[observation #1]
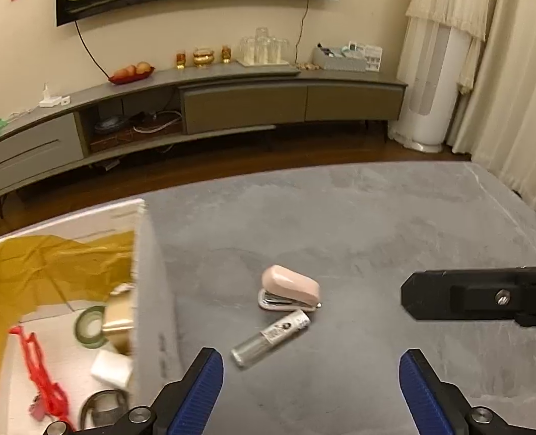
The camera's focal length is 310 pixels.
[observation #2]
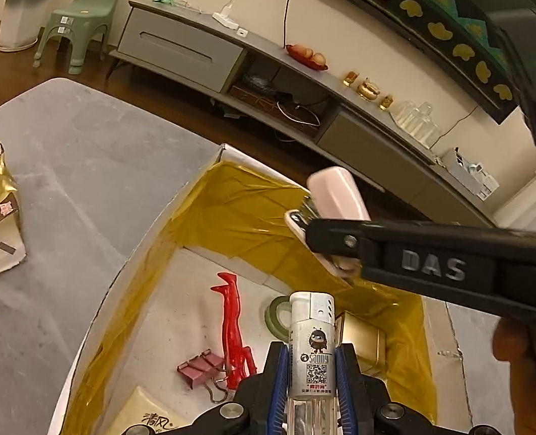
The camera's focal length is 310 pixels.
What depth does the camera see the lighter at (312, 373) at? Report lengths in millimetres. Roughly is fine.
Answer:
Its depth is about 108 mm.
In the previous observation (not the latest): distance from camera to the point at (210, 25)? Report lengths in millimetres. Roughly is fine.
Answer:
It's about 1389 mm away.
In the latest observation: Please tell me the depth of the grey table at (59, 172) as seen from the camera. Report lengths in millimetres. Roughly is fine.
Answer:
290 mm, roughly.
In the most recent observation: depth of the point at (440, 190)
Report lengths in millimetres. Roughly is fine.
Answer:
I'd estimate 1406 mm.
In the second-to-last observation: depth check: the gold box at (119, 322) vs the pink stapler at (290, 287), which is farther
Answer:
I think the pink stapler.
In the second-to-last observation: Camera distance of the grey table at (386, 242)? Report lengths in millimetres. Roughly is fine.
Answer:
Maybe 387 mm.
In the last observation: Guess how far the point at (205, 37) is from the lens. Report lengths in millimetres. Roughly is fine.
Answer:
Close to 1180 mm.
